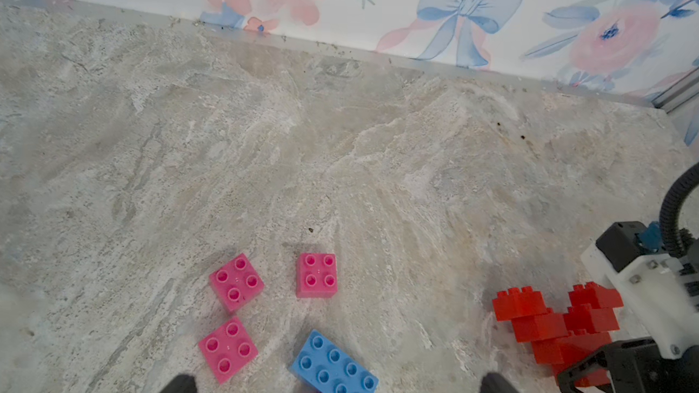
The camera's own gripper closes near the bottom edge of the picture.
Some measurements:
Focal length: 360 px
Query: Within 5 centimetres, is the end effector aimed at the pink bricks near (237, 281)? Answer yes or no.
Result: No
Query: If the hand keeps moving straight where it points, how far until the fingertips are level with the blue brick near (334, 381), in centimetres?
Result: 11.7 centimetres
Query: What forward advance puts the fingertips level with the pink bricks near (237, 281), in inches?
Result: 6.3 inches
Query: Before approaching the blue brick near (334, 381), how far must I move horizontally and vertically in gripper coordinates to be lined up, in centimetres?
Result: Left 0.4 centimetres, down 16.1 centimetres
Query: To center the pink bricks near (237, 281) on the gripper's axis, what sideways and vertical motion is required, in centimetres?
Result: Left 8.1 centimetres, down 10.7 centimetres
